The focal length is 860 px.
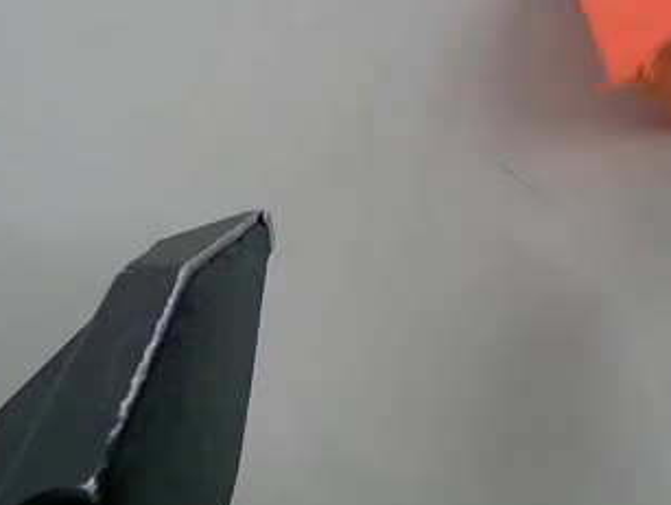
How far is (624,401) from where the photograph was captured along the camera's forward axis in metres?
0.132

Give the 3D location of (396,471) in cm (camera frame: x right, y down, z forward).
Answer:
(0.9, 3.0, 12.2)

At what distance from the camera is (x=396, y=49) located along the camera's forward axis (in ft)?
0.552

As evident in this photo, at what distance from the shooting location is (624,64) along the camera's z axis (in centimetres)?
13.7

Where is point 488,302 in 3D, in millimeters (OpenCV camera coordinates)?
(25, 8, 141)

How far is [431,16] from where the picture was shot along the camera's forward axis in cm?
17.3

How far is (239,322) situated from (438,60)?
0.094 meters

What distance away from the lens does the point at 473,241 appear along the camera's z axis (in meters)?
0.147

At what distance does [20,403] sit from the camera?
6.7 cm

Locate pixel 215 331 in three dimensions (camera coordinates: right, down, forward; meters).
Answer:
(-0.011, 0.007, 0.082)

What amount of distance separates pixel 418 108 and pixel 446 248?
0.031 metres

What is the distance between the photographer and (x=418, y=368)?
13.3cm

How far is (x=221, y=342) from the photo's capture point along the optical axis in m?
0.084

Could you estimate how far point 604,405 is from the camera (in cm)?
13.2
